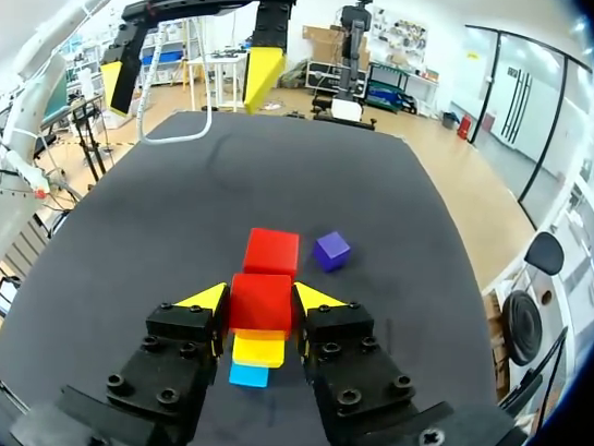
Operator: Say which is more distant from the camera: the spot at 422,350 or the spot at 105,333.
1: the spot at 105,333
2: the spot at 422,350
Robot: 2
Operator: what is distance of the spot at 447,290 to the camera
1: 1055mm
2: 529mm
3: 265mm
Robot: 3
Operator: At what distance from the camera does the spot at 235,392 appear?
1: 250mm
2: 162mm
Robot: 2
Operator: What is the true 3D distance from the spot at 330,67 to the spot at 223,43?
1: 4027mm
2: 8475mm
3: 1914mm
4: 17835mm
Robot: 3
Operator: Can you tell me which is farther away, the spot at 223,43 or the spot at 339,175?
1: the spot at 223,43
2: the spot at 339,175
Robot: 1
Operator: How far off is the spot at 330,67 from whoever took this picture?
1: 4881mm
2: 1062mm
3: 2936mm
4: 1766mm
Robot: 3
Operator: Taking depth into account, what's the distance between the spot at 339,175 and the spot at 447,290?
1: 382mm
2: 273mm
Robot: 2
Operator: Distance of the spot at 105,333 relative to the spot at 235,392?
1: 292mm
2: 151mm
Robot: 2
